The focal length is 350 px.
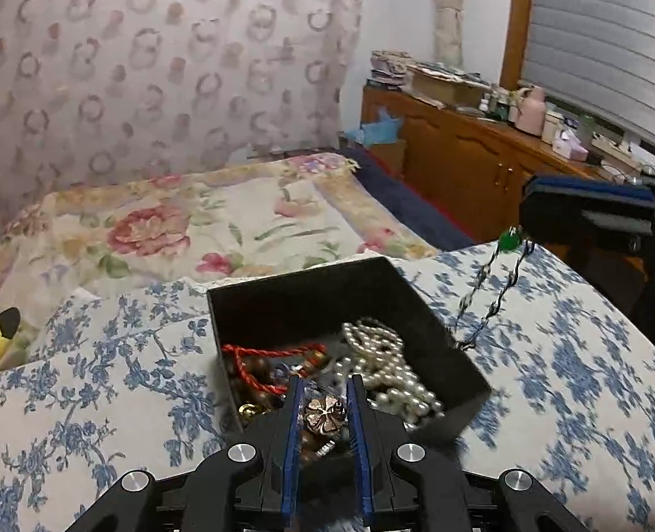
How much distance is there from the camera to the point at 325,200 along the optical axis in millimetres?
1090

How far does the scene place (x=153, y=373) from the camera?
21.9 centimetres

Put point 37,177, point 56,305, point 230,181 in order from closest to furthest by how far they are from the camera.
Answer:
point 56,305
point 230,181
point 37,177

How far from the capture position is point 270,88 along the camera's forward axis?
1786 millimetres

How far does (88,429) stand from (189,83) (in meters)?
1.864

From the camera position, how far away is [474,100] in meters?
1.527

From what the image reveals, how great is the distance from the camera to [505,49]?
1470mm

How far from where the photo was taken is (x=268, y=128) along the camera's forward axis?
6.305ft

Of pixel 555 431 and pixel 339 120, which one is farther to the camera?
pixel 339 120

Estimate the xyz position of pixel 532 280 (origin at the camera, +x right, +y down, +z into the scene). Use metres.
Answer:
(0.230, 0.012, 0.345)

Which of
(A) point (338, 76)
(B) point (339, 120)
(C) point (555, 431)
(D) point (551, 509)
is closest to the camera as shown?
(D) point (551, 509)

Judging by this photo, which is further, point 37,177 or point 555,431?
point 37,177

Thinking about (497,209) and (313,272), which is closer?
(313,272)

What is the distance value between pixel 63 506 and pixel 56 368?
0.381ft

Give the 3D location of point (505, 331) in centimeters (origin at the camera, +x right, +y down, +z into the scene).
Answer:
(15.8, 5.5, 27.7)

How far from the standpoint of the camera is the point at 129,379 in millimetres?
211

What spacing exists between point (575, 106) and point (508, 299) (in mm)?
1656

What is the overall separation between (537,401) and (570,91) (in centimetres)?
180.5

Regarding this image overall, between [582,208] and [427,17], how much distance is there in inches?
95.79

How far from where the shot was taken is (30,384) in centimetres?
18.9

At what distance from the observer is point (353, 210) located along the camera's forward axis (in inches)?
41.26

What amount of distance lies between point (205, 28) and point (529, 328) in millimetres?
1925

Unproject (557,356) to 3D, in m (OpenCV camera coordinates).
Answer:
(0.206, 0.076, 0.256)
